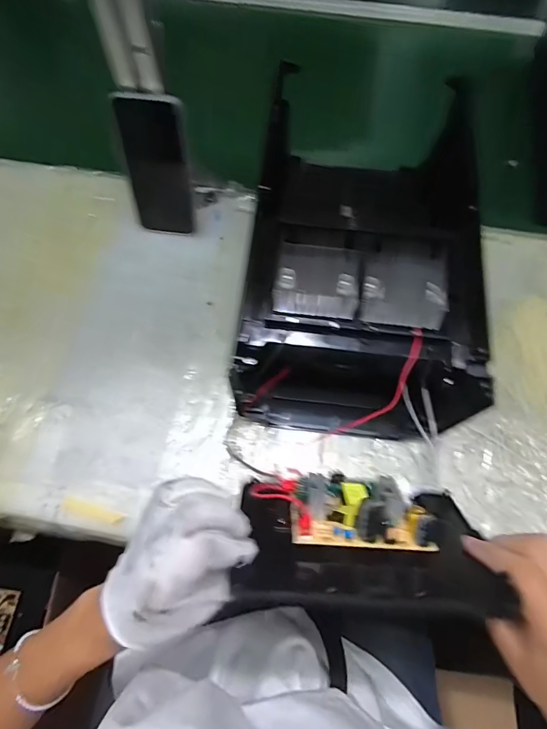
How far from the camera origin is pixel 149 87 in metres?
0.391

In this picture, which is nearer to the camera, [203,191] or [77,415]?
[77,415]

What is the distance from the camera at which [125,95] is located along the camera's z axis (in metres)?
0.385

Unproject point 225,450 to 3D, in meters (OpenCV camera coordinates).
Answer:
(-0.047, 0.084, 0.413)

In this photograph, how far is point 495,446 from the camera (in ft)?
1.358

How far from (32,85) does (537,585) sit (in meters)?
2.328

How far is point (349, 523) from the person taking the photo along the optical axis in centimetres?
31.4

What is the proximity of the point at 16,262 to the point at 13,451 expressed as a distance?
0.779 feet

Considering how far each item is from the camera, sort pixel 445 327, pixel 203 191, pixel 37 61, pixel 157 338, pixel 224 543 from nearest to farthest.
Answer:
pixel 224 543 → pixel 445 327 → pixel 157 338 → pixel 203 191 → pixel 37 61

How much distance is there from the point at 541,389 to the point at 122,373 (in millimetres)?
435

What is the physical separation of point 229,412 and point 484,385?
0.234m

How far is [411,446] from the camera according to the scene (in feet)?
1.363

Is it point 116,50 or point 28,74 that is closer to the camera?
point 116,50

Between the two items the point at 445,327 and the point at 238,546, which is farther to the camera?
the point at 445,327

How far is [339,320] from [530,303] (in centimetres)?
25.0

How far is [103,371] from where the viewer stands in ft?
1.460

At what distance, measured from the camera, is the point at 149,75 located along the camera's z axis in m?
0.384

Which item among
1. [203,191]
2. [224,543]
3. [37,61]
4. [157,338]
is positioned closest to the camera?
[224,543]

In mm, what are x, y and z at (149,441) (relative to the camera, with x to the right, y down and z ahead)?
(-124, 77, 421)

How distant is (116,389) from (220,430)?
119 millimetres

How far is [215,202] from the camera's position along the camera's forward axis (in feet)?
1.748

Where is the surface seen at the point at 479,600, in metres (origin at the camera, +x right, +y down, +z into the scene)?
(0.145, 0.166, 0.296)

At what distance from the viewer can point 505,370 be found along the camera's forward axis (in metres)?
0.449
